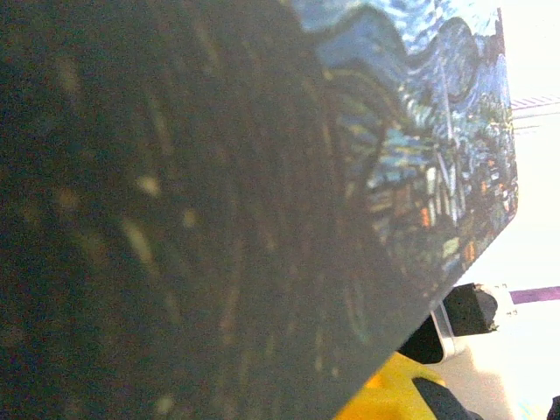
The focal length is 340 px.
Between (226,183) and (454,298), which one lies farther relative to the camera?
(454,298)

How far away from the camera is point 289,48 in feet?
0.171

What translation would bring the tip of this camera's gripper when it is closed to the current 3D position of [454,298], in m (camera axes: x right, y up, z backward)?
(0.085, -0.007, -0.070)

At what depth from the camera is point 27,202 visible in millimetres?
34

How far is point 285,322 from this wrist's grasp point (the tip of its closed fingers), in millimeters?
48

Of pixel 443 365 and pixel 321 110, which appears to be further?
pixel 443 365

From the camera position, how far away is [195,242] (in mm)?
42

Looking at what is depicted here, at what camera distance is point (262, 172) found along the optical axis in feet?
0.157

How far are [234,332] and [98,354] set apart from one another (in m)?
0.016

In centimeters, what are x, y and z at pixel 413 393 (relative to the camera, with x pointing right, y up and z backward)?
(2.4, -3.1, -5.8)

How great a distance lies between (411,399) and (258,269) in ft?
0.117

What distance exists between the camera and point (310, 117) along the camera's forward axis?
0.054 m

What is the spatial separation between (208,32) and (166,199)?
23 millimetres

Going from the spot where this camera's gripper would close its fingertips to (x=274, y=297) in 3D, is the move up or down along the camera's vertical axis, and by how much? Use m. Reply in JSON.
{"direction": "up", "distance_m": 0.023}

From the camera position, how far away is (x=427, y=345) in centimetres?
16.5

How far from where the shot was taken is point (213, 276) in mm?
43

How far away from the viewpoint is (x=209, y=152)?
44 mm

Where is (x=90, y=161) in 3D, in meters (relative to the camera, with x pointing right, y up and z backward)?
(-0.020, 0.005, -0.037)

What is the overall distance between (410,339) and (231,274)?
159 millimetres

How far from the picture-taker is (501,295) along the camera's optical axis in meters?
0.169

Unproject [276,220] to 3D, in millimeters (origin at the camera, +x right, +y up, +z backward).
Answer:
(0, -1, -48)

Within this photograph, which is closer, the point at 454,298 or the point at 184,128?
the point at 184,128

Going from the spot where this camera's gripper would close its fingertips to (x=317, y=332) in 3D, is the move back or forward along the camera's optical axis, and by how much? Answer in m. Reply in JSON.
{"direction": "back", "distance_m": 0.041}

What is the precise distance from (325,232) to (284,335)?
1.6 centimetres

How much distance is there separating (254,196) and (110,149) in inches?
0.72
